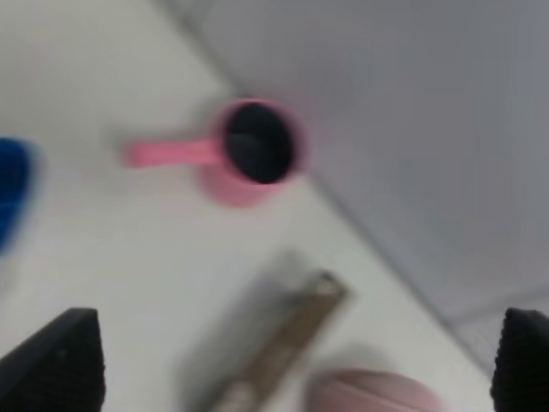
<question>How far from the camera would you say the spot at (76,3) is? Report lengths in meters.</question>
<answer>roughly 0.544 m</answer>
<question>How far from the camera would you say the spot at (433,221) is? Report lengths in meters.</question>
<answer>roughly 0.493 m</answer>
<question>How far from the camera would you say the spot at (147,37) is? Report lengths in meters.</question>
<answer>roughly 0.561 m</answer>
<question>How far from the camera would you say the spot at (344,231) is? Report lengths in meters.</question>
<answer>roughly 0.572 m</answer>
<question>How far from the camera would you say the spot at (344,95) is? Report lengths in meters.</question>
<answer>roughly 0.477 m</answer>
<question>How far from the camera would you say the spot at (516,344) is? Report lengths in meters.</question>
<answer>roughly 0.121 m</answer>
